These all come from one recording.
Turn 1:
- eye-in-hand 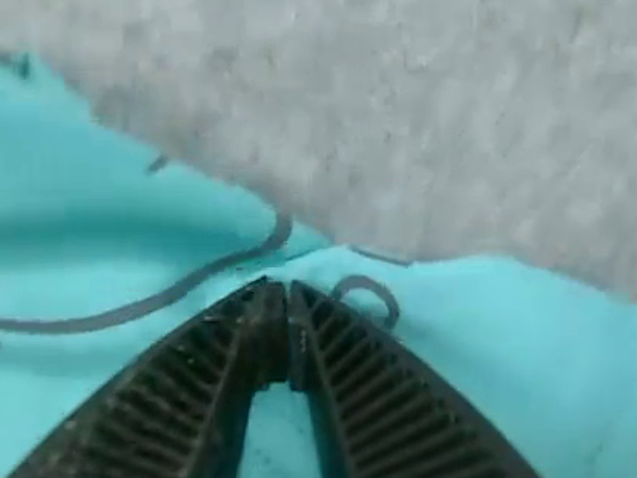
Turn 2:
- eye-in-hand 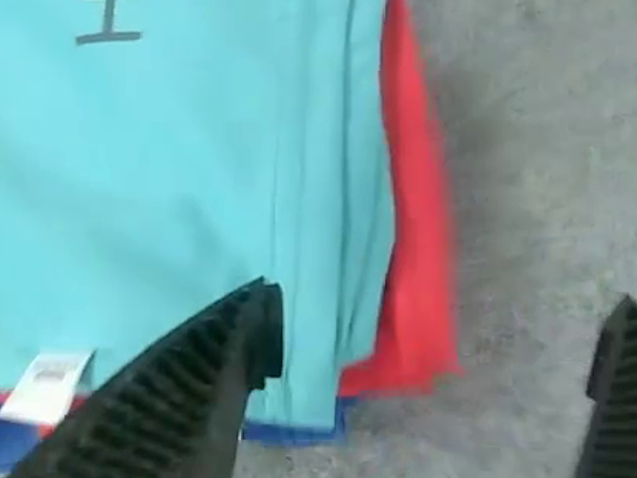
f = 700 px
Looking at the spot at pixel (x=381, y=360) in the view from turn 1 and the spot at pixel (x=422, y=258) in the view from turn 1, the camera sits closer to the spot at pixel (x=381, y=360) in the view from turn 1.
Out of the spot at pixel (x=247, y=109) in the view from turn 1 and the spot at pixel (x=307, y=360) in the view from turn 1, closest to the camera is the spot at pixel (x=307, y=360) in the view from turn 1.
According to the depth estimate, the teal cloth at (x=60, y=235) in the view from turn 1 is 131 millimetres from the camera.
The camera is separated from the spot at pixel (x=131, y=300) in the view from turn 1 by 132 millimetres.
